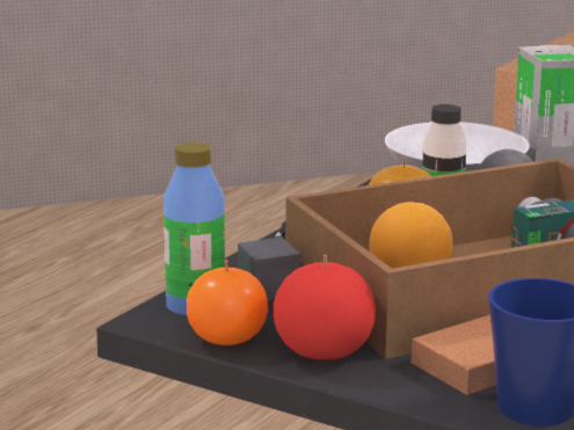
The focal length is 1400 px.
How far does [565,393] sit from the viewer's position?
1.014 meters

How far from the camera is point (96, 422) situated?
2.922 meters

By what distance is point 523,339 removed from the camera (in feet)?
3.260

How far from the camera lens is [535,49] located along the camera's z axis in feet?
5.231

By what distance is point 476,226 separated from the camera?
1366 millimetres

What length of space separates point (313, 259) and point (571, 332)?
0.309 metres

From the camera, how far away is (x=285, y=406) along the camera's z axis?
1103mm

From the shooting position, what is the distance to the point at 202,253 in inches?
46.96

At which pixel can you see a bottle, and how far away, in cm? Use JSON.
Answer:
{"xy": [191, 224], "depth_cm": 118.2}

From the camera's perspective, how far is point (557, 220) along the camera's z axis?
4.024 feet

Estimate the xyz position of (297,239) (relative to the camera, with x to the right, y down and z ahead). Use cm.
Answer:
(0.9, 2.2, 126.4)

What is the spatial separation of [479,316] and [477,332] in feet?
0.111

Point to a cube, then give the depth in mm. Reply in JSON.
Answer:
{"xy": [268, 262], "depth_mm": 1224}

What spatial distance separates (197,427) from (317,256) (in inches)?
68.22

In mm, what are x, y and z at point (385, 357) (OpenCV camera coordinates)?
(80, 115, 1130)
